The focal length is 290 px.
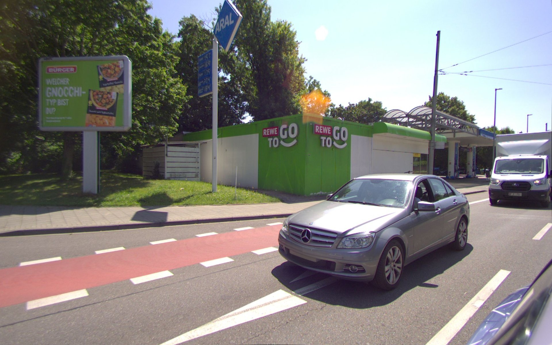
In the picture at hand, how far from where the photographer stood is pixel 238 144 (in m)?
17.5

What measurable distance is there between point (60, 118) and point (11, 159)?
60.8 feet

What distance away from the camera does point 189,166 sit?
56.9 ft

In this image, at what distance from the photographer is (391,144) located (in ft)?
61.7

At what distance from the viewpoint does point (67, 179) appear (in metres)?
14.3

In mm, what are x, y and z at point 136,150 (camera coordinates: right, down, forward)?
(-10913, -1428, 22964)

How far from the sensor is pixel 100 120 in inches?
447

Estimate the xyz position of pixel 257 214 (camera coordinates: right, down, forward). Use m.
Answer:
(-0.46, 1.34, 8.83)

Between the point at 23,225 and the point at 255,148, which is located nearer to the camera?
the point at 23,225

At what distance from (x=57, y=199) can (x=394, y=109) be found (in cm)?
2458

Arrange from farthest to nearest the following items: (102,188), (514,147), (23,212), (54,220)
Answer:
(514,147) → (102,188) → (23,212) → (54,220)

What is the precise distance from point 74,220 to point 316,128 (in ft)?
32.5

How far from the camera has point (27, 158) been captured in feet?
79.3

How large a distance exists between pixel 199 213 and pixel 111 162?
30.1 m

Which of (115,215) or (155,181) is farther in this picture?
(155,181)

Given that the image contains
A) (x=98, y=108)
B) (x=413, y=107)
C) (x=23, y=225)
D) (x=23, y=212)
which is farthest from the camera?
(x=413, y=107)

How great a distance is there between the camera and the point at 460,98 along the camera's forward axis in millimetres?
57087

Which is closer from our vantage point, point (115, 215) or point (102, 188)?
point (115, 215)

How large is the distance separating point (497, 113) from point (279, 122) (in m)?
30.9

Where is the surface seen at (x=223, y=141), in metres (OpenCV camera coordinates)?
(-3.23, -1.76, 18.84)

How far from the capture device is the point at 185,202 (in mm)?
10405

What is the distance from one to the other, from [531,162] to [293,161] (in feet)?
37.5

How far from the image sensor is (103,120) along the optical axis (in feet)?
37.2
